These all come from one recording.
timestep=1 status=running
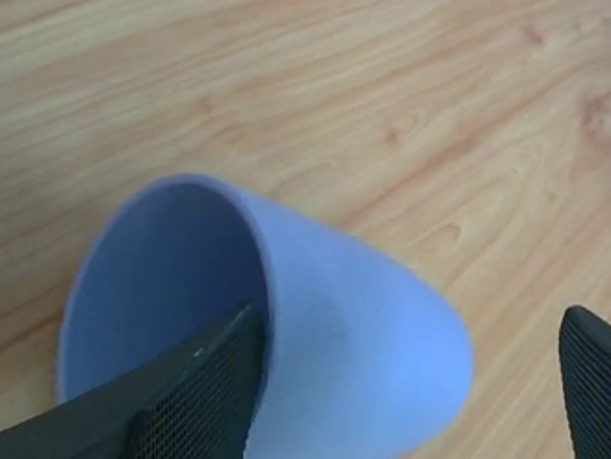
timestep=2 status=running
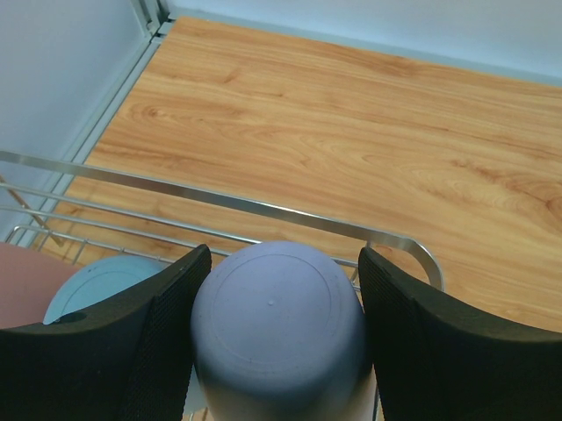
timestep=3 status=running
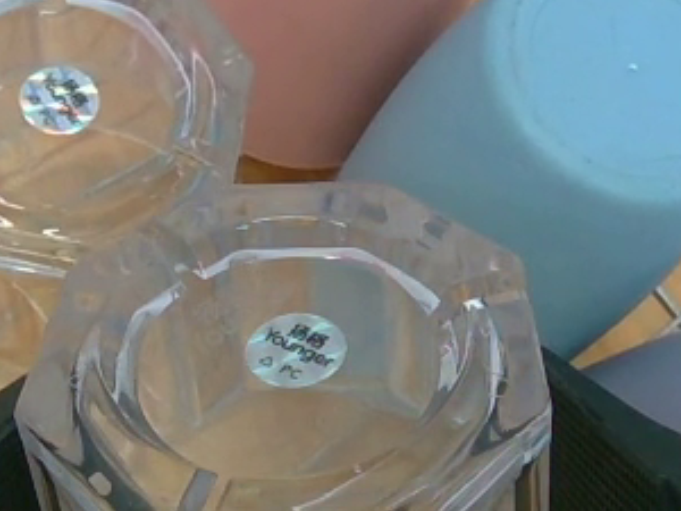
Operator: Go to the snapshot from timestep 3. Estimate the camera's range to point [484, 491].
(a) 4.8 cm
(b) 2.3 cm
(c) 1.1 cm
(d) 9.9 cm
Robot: d
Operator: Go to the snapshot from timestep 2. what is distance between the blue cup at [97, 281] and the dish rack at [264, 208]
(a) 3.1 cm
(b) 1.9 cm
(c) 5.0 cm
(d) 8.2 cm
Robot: d
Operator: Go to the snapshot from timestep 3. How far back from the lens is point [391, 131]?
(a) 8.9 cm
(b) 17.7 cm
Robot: b
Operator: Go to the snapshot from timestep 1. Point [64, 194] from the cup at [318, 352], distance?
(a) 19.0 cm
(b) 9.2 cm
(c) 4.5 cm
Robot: b
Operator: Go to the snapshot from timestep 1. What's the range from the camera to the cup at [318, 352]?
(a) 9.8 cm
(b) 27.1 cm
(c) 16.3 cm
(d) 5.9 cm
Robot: c
